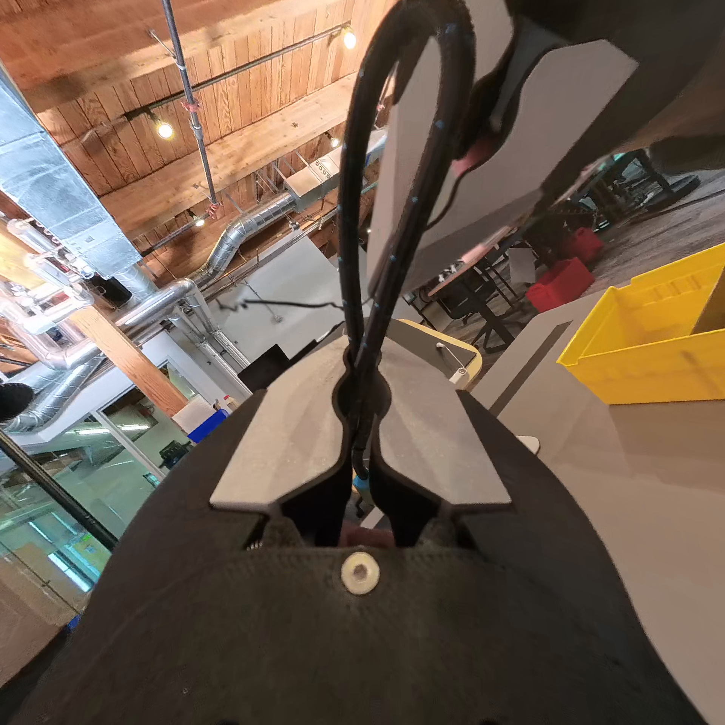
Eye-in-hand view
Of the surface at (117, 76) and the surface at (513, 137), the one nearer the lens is the surface at (513, 137).
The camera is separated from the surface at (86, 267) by 2.17 metres.
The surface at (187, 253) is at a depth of 3.97 metres.
